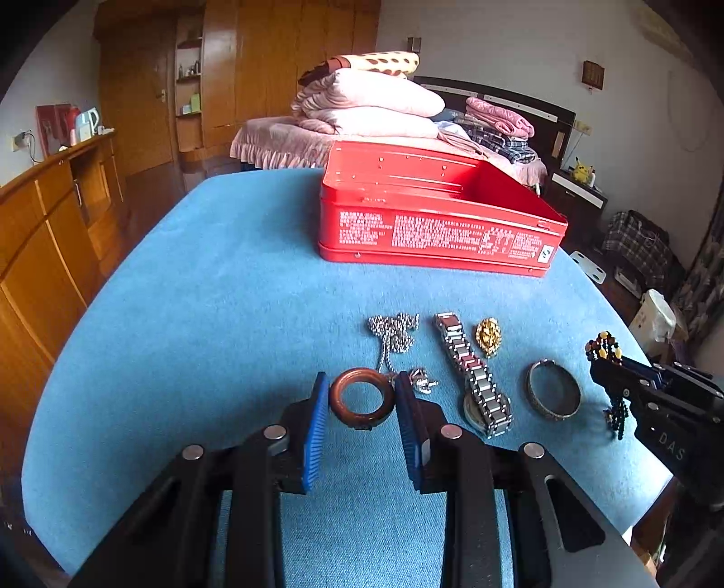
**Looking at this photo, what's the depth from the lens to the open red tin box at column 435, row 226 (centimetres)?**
About 21.5 cm.

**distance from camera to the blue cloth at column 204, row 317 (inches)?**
I'd say 7.0 in.

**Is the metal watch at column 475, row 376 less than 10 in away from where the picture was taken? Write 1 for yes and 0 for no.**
1

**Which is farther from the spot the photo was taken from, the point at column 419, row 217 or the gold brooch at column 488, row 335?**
Probably the point at column 419, row 217.

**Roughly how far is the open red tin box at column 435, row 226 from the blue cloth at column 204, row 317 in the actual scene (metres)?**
I'd say 0.191 m.

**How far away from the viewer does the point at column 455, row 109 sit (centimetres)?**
The depth is 219.2 cm.

